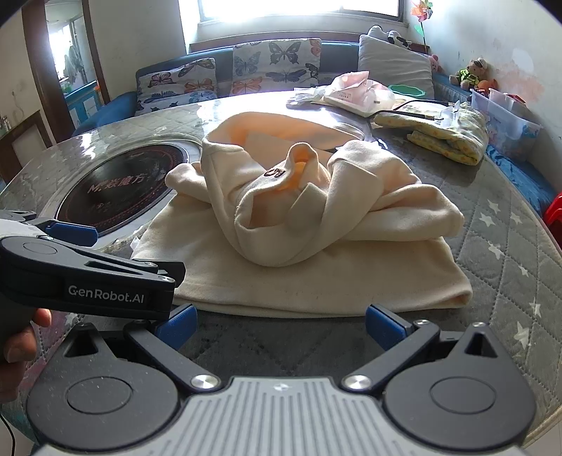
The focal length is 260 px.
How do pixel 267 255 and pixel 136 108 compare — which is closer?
pixel 267 255

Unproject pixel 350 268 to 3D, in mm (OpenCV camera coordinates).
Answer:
(53, 19, 190)

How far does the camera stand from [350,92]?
410 millimetres

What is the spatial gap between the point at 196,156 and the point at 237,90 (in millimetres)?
1488

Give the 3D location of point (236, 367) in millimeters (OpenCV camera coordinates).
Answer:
(-28, 80, 153)

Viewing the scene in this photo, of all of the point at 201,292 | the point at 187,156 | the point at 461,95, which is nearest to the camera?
the point at 201,292

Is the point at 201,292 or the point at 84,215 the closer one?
the point at 201,292

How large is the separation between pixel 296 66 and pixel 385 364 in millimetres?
1873

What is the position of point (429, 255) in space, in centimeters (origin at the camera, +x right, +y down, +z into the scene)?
(12.3, 1.0, 19.1)

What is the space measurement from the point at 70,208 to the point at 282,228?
1.144 ft

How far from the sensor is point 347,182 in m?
0.193

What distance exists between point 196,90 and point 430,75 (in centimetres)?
169.8

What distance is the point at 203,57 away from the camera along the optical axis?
1.465 m

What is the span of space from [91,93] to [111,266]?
12.924 feet

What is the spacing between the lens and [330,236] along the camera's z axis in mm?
186

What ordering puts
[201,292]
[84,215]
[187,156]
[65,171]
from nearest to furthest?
[201,292] → [84,215] → [187,156] → [65,171]

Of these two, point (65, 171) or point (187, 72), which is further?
point (187, 72)

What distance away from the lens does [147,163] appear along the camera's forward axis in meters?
0.360

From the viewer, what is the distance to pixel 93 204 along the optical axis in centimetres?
30.2

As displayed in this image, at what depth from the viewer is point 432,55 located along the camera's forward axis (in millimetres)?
1451

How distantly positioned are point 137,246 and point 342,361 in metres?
0.196

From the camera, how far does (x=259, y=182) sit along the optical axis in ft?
0.702

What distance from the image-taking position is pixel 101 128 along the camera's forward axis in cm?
54.9
